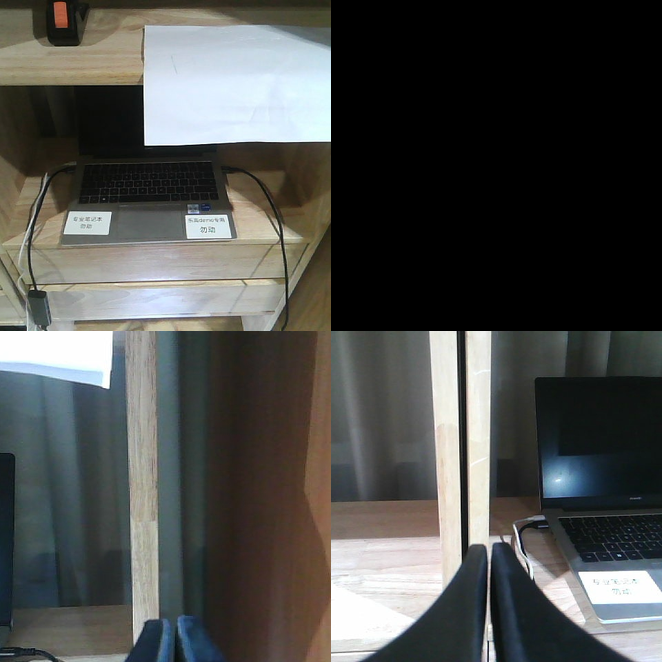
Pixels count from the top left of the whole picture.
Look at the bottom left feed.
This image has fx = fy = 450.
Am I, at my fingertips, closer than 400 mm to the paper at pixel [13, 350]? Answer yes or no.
yes
